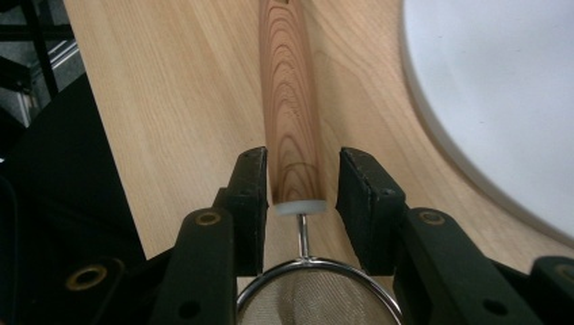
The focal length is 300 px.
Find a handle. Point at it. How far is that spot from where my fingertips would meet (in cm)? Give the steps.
Where the fingertips would meet: pixel (309, 179), depth: about 11.2 cm
Handle: pixel (287, 83), depth: about 12.1 cm
Forward = object depth - fingertip depth = 12.1 - 11.2 = 0.9 cm
Right of the fingertips: about -0.8 cm
Down from the fingertips: about -3.9 cm
Distance = sqrt(forward^2 + right^2 + down^2) = sqrt(0.9^2 + (-0.8)^2 + (-3.9)^2) = 4.1 cm
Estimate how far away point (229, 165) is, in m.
0.147
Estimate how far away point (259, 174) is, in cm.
8.6
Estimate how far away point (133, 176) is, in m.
0.162
